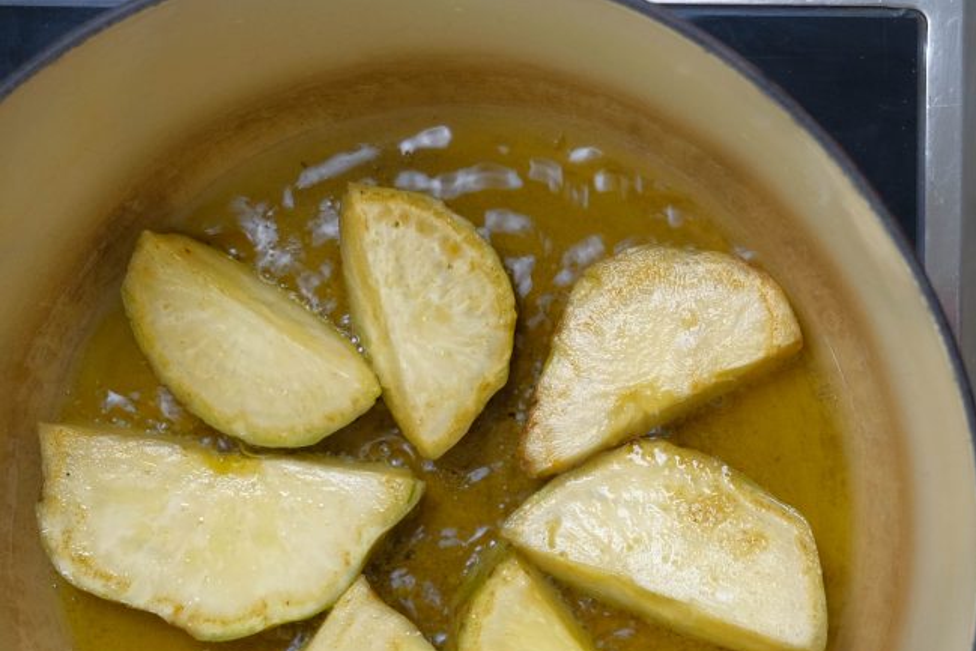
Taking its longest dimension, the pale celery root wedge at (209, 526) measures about 104 mm.
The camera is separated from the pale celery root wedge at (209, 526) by 632 mm.
